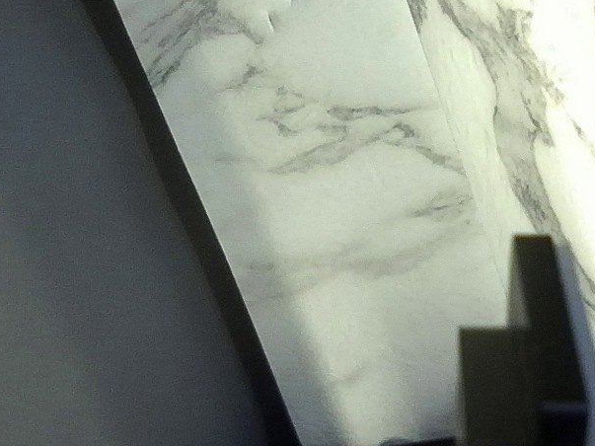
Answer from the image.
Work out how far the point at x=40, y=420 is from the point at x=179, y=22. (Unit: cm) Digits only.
21.6
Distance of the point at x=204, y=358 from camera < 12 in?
Nope
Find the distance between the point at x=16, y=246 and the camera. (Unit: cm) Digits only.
54.0
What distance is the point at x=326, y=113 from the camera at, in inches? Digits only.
22.6
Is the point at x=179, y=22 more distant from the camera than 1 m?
Nope
